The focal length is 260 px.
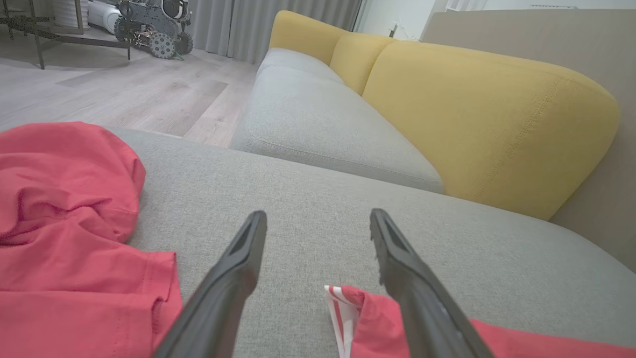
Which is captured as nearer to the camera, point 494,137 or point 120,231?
point 120,231

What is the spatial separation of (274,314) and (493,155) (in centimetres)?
67.5

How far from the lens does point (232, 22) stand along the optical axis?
10.319 ft

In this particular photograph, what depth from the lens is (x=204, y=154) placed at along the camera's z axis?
1.258ft

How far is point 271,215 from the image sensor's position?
28.5 centimetres

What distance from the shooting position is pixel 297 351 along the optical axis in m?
0.171

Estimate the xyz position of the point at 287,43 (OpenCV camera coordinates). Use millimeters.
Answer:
(-296, -1299, 2587)

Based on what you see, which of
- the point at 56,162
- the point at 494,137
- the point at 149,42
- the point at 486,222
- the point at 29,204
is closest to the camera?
the point at 29,204

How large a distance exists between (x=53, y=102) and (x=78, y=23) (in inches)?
69.68

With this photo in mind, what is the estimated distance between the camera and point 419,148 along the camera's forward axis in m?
0.928

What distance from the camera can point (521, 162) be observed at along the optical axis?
63.0 cm

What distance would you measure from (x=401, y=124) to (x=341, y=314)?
1.005m

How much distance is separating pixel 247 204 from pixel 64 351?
188 millimetres

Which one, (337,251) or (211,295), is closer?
(211,295)

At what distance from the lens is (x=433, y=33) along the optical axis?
5.290 ft

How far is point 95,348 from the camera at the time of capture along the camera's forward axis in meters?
0.125

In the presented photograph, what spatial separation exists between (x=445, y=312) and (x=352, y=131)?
68.5cm

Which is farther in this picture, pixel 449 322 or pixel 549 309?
pixel 549 309

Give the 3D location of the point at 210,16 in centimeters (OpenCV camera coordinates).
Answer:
(-123.8, -187.1, 309.1)

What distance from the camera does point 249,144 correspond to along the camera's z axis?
594 mm

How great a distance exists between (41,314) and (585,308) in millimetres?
521

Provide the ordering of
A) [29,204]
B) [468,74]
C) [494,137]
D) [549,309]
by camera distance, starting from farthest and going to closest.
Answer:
[468,74]
[494,137]
[549,309]
[29,204]

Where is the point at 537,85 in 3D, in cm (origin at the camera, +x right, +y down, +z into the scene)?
(50.1, -21.5, 59.8)
